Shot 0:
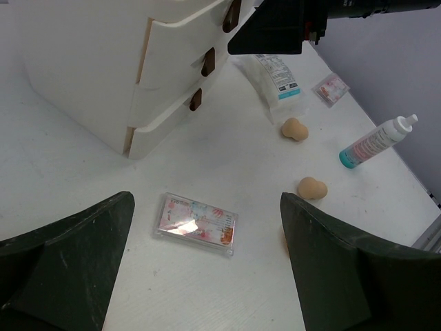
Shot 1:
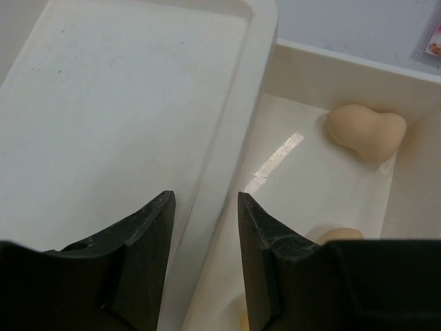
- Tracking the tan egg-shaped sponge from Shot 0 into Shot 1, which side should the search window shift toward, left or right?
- Right.
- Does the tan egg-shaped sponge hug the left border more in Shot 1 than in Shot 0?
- No.
